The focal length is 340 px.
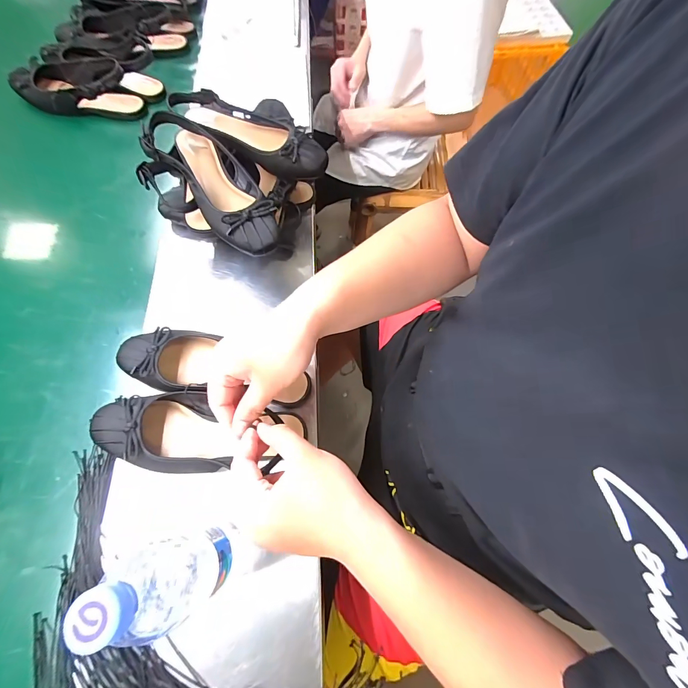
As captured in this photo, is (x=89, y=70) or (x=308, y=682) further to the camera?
(x=89, y=70)

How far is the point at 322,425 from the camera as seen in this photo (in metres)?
1.204

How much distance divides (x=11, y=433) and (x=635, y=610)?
2.119 feet

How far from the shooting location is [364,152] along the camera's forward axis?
86.7 cm

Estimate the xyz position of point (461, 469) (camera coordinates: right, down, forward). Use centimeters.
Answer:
(10.9, 11.5, 31.3)

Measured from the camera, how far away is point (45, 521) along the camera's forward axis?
1.334ft

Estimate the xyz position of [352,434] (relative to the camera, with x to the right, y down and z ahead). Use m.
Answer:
(0.031, 0.322, 1.214)

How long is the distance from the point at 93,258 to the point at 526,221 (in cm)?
64.1

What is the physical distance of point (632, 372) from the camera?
0.556ft

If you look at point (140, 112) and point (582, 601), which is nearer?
point (582, 601)

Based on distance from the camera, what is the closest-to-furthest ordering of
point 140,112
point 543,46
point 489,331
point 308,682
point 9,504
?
point 489,331 < point 308,682 < point 9,504 < point 140,112 < point 543,46

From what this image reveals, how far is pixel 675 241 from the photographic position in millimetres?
155

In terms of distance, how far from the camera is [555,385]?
21.4 cm

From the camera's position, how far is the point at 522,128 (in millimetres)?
288

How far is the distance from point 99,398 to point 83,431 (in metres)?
0.045

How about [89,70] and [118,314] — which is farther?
[89,70]

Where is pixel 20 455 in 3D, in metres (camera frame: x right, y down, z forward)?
(-0.417, 0.144, 0.438)

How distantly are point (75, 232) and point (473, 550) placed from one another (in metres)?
0.768

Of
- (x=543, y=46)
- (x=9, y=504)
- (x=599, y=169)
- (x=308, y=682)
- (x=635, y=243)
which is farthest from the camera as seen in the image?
(x=543, y=46)

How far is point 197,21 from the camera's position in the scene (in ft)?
2.961

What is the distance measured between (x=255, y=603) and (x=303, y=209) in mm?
549

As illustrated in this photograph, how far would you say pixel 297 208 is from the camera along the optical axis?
54.6cm

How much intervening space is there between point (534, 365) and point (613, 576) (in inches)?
4.78
